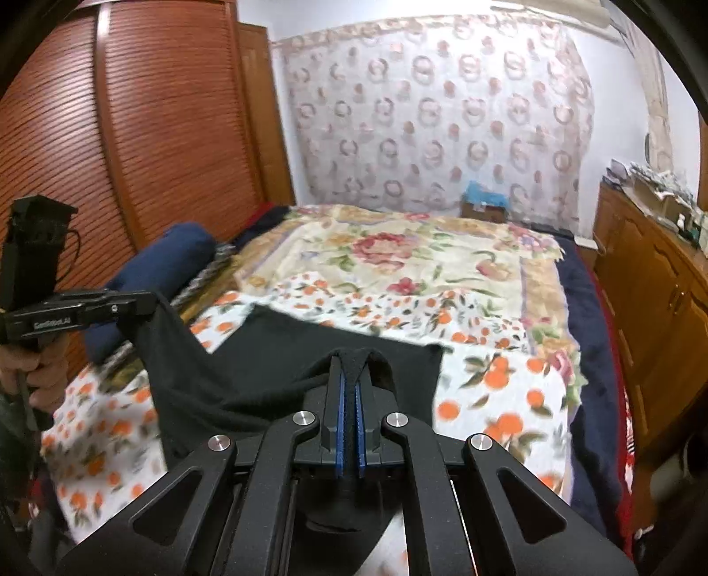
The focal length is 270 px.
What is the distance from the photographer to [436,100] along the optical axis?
4.672ft

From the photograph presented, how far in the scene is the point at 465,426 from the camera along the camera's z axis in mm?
208

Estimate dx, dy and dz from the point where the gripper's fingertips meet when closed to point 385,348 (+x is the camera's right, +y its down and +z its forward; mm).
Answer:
(40, 21, 154)

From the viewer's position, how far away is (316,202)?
7.620ft

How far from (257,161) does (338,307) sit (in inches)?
37.52

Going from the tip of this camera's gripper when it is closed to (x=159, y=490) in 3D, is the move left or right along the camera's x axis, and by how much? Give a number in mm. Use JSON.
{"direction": "left", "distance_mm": 45}

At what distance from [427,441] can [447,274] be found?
886 millimetres

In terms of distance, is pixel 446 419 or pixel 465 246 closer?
pixel 446 419

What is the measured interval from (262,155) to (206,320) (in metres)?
1.149

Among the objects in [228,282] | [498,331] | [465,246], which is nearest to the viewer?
[228,282]

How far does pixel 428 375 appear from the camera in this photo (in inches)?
9.67

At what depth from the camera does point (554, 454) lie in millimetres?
157

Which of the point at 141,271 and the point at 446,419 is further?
the point at 141,271

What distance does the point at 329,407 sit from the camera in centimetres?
8.2

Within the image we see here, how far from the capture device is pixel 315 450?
67mm

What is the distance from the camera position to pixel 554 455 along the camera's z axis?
156mm

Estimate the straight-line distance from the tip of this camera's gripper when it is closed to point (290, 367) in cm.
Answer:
17.4

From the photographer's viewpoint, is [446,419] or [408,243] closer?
[446,419]

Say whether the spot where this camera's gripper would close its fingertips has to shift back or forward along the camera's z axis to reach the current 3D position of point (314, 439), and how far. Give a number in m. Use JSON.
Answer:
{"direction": "back", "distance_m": 0.058}

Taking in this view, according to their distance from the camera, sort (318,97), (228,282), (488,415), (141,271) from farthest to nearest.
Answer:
(318,97) > (228,282) > (141,271) > (488,415)

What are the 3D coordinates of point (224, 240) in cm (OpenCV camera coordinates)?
(-56.3, -24.9, 116.0)

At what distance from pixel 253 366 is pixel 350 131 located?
200.0 centimetres

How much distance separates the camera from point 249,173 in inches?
47.76

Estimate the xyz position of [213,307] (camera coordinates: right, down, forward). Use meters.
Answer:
(-0.222, 0.022, 0.418)

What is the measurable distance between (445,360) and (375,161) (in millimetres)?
1926

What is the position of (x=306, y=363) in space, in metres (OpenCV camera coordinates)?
(-0.043, 0.075, 0.289)

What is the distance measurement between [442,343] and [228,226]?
1154mm
